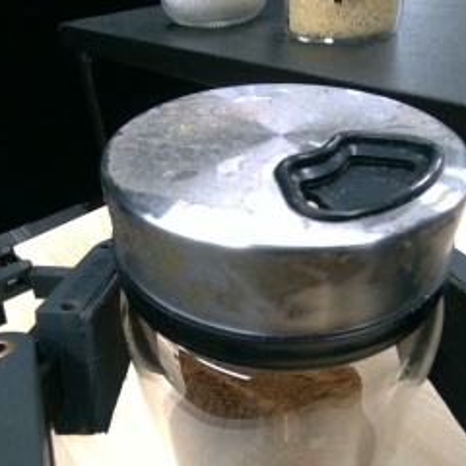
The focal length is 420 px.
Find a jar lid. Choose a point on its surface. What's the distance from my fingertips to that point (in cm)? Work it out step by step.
Where the fingertips would meet: pixel (265, 257), depth ≈ 11.2 cm
Jar lid: pixel (288, 187), depth ≈ 5.9 cm
Forward = object depth − fingertip depth = 5.9 − 11.2 = -5.3 cm
Right of the fingertips ≈ -0.1 cm
Down from the fingertips ≈ -1.3 cm
Total distance = √(forward² + right² + down²) = √((-5.3)² + (-0.1)² + (-1.3)²) = 5.5 cm
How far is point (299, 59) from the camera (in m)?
0.19
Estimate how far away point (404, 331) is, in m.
0.07
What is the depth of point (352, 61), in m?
0.18
